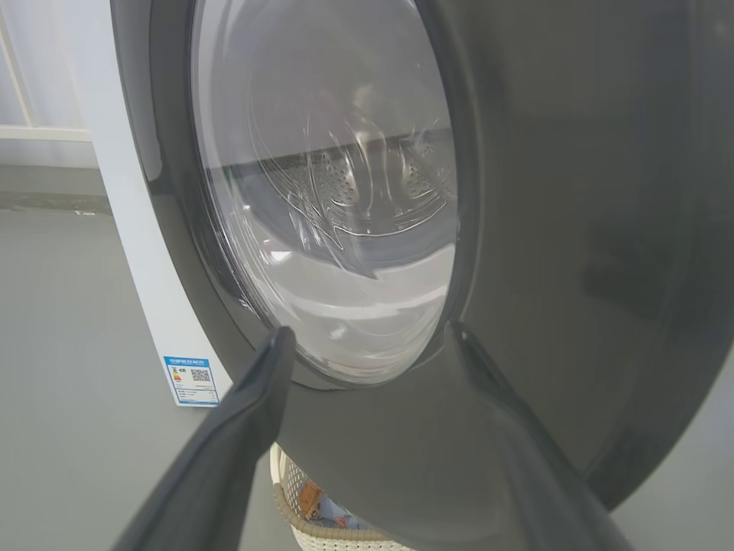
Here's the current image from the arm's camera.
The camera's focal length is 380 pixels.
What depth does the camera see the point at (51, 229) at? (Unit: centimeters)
111.5 cm
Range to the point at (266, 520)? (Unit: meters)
0.501 m
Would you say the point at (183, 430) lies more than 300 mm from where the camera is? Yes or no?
yes
